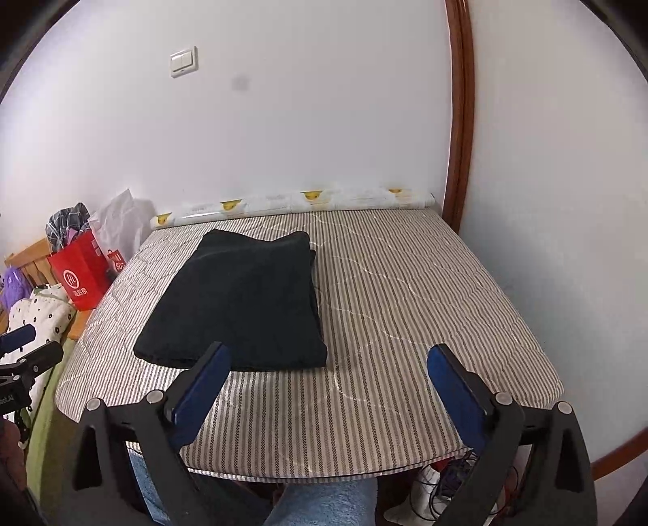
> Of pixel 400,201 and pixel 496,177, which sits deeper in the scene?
pixel 400,201
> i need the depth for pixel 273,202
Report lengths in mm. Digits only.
693
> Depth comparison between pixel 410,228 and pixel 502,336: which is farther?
pixel 410,228
